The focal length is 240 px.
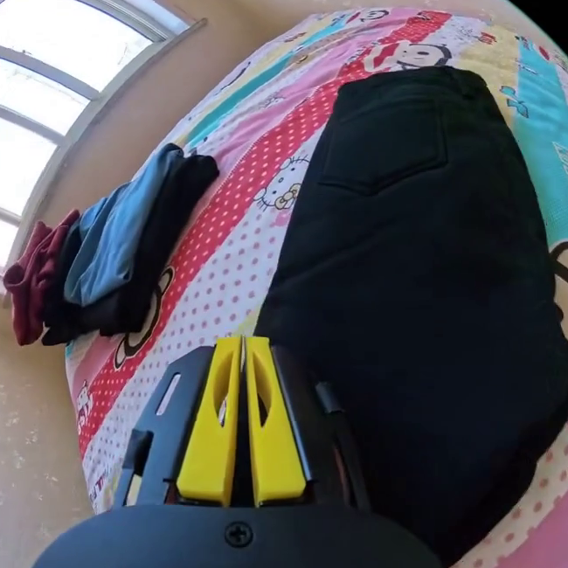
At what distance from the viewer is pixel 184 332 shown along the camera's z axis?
29.7cm

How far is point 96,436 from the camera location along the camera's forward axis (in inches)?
11.64

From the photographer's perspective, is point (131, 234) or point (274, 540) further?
point (131, 234)

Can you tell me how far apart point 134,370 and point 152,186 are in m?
0.314

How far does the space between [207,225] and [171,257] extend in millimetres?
81

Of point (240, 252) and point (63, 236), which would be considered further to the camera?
point (63, 236)

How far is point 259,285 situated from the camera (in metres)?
0.268

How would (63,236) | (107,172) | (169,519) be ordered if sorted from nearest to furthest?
1. (169,519)
2. (63,236)
3. (107,172)

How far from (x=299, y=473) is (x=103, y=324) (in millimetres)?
445

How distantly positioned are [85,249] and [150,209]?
20.0 cm

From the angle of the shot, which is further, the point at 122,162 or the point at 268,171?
the point at 122,162

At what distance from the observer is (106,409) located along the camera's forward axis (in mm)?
313

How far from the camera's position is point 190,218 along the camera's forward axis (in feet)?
1.284

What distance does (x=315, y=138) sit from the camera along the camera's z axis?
1.056 ft

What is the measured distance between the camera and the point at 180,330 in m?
0.301

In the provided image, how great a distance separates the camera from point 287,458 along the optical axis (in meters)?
0.059

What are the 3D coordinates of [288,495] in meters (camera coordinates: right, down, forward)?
(0.004, 0.055, 0.049)

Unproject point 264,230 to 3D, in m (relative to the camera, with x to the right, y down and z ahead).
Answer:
(-0.022, -0.065, 0.297)

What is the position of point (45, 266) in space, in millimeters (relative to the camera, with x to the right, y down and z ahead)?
(-484, -73, 355)

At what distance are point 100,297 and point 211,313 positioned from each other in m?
0.247

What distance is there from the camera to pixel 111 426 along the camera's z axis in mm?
289

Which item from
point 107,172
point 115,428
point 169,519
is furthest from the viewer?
point 107,172

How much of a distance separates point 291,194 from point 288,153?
87 millimetres
